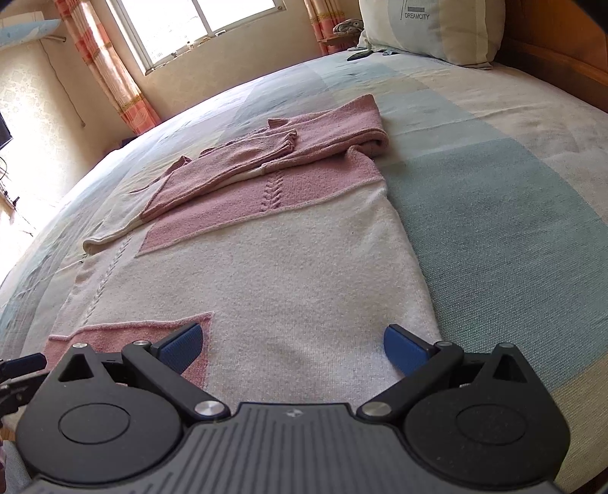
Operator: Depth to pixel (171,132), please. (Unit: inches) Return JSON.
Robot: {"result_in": 33.6}
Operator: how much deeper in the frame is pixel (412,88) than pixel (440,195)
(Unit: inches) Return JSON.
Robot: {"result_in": 8.1}
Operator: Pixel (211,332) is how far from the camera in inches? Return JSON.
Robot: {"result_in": 7.4}
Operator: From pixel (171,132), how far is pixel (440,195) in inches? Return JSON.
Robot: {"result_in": 36.9}
